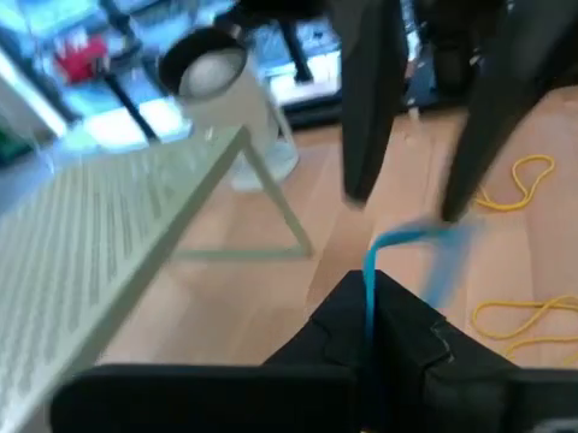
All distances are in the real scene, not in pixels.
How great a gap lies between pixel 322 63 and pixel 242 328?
7.567 feet

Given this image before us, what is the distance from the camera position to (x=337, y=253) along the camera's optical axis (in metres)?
0.39

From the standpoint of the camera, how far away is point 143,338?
0.41 metres

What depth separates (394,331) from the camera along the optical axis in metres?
0.07

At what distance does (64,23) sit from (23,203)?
4.11 metres

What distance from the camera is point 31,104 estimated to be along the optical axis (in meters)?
4.12

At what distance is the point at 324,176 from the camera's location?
49.4cm

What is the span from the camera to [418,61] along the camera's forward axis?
55.0cm

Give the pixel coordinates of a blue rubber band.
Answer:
(394, 235)

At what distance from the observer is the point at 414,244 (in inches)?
13.84

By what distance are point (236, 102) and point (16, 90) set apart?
456.1cm

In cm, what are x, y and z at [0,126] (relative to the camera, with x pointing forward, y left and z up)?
(400.1, 275.1, 86.1)

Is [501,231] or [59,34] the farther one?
[59,34]

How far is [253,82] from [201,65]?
0.07m

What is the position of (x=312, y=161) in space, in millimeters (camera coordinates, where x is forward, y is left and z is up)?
(530, -33, 74)

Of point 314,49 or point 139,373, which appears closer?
point 139,373

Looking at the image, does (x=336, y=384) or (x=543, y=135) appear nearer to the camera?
(x=336, y=384)

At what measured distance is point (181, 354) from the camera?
37.4cm
